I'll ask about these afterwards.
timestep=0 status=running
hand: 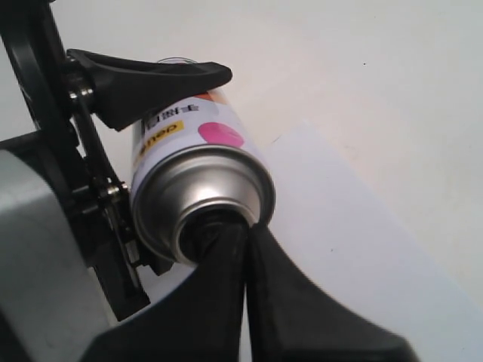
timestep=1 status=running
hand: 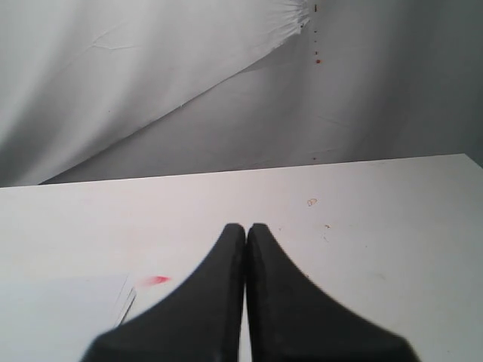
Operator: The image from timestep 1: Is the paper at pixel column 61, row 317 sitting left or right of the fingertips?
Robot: Left!
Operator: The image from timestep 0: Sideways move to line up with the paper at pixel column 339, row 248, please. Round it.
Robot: Around 7 cm to the right.
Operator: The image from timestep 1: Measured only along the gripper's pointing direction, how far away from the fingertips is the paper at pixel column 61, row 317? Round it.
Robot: Roughly 22 cm.
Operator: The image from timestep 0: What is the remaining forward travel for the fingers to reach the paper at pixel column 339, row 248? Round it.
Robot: 13 cm more.
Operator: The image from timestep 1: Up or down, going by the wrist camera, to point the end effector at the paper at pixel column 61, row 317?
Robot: Move down in the image.
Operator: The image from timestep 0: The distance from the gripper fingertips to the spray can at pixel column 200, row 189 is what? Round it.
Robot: Estimated at 3 cm.
